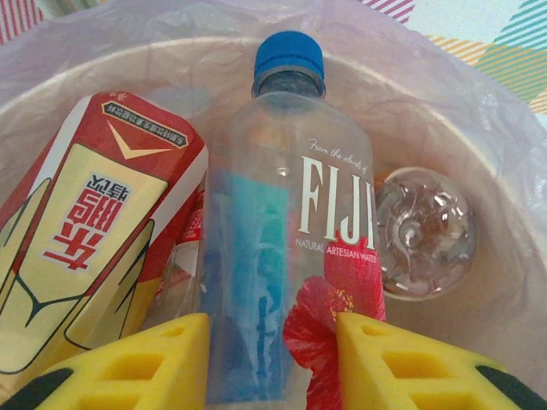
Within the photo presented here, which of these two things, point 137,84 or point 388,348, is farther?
point 137,84

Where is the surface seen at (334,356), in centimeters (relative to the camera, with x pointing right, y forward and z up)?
(1.5, 8.5, -3.8)

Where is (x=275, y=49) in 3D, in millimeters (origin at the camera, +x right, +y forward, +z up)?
(1, 125, 58)

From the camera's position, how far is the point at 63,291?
106mm

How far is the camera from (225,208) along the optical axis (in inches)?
3.85

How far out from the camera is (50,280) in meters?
0.11

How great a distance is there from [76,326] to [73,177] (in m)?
0.05

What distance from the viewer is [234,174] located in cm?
10.0

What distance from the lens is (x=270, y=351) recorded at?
8.1 cm

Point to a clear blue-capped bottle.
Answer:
(291, 230)

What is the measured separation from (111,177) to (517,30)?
1.244 feet

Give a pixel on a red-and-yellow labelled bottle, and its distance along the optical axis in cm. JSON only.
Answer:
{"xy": [93, 230], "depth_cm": 11.3}

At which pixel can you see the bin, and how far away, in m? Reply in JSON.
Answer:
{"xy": [506, 213], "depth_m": 0.133}

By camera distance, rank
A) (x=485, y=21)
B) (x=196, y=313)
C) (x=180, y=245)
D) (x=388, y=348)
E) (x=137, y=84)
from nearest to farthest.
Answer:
(x=388, y=348), (x=196, y=313), (x=180, y=245), (x=137, y=84), (x=485, y=21)

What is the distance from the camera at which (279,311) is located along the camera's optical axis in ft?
0.27

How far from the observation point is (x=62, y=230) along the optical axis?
11.0 centimetres

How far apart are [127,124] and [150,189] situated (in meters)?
0.03

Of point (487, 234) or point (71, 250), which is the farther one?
point (487, 234)

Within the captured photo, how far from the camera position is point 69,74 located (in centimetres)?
14.3
